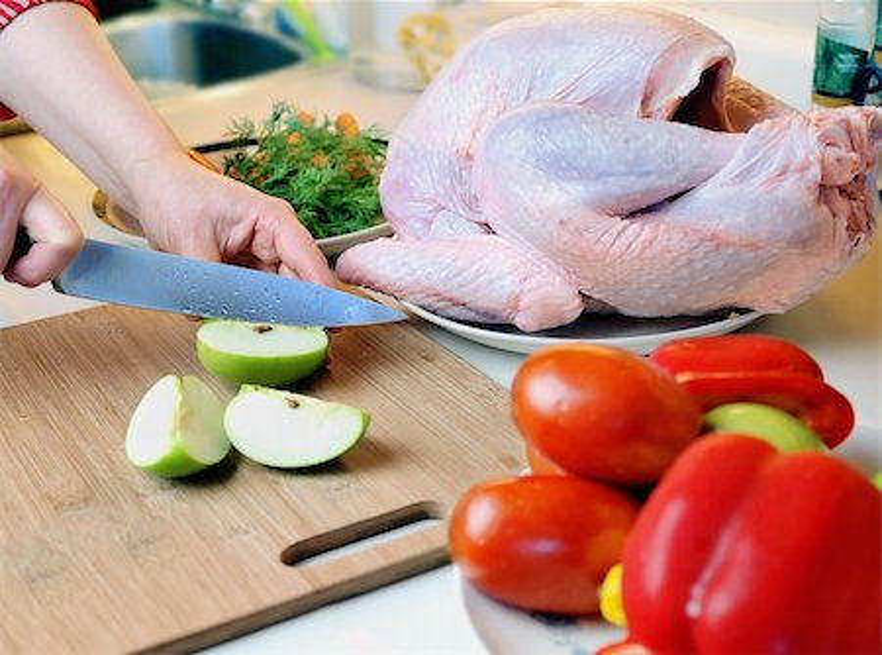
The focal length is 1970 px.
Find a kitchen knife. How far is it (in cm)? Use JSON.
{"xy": [204, 287], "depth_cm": 106.7}
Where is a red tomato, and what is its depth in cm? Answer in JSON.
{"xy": [602, 412], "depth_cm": 77.9}
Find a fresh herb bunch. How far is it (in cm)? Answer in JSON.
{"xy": [314, 167], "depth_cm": 124.8}
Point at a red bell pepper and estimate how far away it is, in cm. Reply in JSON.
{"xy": [759, 379], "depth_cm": 81.2}
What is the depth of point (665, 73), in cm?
105.9
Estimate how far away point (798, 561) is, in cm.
70.6
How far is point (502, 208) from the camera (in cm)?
106.0
